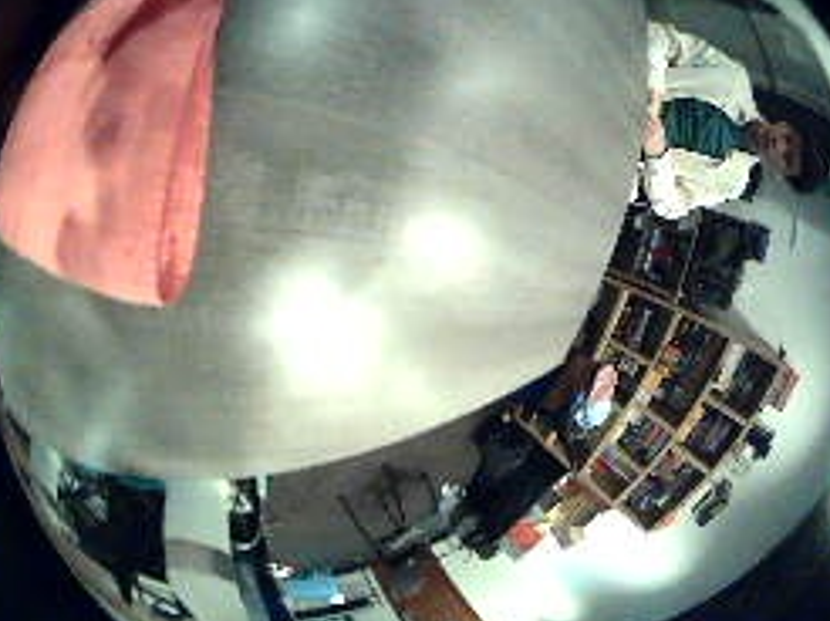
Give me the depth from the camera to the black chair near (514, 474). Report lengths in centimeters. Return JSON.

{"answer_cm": 190.6}

